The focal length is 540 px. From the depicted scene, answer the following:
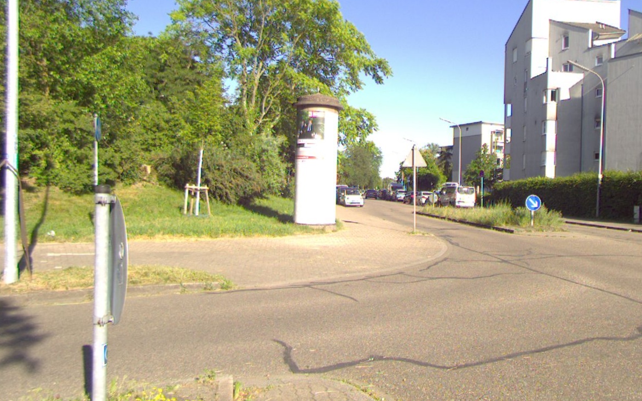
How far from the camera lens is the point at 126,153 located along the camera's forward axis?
2161cm

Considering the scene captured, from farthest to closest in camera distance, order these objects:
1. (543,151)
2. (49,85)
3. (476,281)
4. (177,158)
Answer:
1. (543,151)
2. (177,158)
3. (49,85)
4. (476,281)

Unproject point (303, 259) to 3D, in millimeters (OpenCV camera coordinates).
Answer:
(-357, 1168, 11322)

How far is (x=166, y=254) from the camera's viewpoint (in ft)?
35.9

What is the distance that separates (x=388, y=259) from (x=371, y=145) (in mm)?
19561

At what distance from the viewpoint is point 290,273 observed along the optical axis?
9735 millimetres

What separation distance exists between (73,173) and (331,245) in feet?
35.0

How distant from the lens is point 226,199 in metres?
22.9

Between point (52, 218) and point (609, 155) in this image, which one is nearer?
point (52, 218)

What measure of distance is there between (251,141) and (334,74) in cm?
768

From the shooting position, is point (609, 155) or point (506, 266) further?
point (609, 155)

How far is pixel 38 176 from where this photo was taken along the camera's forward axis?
19362mm

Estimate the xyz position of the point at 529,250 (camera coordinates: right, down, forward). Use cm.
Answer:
(538, 123, 1368)

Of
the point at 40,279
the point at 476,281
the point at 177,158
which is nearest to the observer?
the point at 40,279

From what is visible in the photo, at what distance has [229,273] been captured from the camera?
31.0 feet

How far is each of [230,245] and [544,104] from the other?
42552 mm

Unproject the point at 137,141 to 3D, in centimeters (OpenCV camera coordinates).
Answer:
(-729, -226, 2176)

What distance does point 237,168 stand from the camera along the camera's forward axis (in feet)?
76.1

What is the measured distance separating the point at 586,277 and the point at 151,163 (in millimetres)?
19272

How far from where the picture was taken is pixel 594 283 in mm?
8982

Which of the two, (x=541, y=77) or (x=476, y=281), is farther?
(x=541, y=77)

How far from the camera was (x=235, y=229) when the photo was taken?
15.0 meters

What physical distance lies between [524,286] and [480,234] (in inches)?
360
